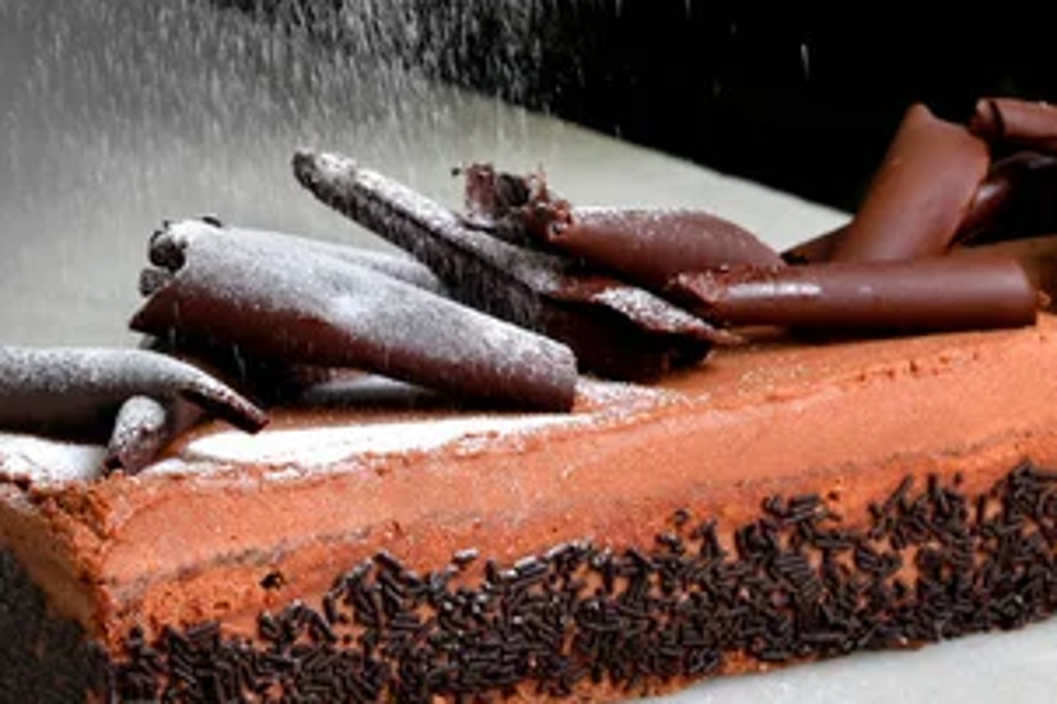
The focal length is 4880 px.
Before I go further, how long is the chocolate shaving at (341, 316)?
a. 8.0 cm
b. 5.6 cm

a

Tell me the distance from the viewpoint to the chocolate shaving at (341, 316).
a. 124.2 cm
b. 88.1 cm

b

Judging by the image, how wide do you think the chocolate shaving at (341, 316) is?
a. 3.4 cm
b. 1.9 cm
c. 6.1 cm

b

